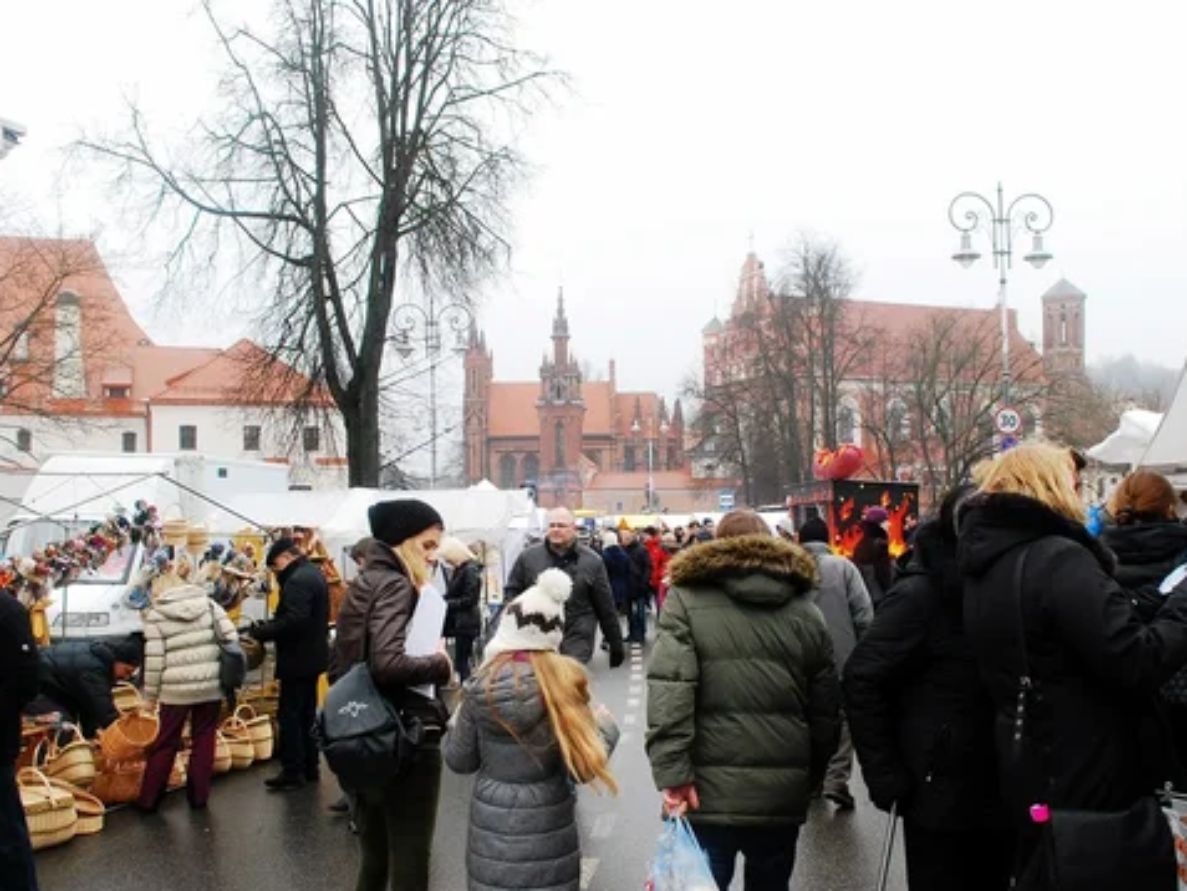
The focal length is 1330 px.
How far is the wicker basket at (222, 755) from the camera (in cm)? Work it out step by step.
Endpoints: (221, 731), (218, 774)
Real span ≈ 37.0 cm
Span in the image = √((221 - 218)² + (774 - 731)²) = 43 px
Depth = focal length · real span / span in the image = 1330 · 37.0 / 43 = 1144.4 cm
